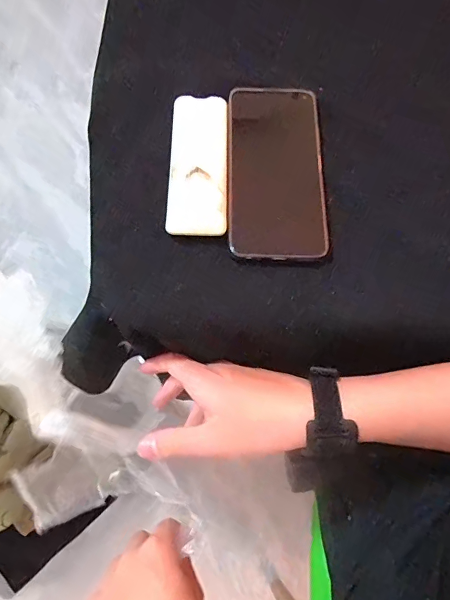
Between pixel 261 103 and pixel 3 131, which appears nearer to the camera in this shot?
pixel 261 103

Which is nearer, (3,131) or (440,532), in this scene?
(440,532)

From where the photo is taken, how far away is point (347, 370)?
0.338 meters

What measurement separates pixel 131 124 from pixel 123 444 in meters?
0.278

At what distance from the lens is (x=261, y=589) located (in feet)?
2.849

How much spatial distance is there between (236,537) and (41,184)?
3.471ft

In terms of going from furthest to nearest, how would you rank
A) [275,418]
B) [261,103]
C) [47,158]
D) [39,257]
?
1. [47,158]
2. [39,257]
3. [261,103]
4. [275,418]

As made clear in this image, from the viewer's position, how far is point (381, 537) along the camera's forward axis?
38.9 cm

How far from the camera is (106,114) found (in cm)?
38.2

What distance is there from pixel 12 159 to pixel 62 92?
0.263m

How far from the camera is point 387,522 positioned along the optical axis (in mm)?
391

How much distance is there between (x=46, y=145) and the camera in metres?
1.242

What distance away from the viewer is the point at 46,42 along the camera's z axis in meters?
1.364

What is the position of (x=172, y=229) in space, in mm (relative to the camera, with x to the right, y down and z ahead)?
(-40, -54, 320)

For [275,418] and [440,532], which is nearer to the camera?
[275,418]

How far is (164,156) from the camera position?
1.149ft

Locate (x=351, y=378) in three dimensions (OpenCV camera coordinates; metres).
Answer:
(0.099, 0.061, 0.326)

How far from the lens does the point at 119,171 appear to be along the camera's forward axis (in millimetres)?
351

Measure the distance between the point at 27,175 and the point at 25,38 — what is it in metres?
0.513

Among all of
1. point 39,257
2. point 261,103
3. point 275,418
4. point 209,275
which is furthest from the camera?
point 39,257

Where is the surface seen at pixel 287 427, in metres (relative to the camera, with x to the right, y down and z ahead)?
(0.044, 0.091, 0.299)

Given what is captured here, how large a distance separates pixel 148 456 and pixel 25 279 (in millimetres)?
234

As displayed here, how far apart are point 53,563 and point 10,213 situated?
3.085 ft
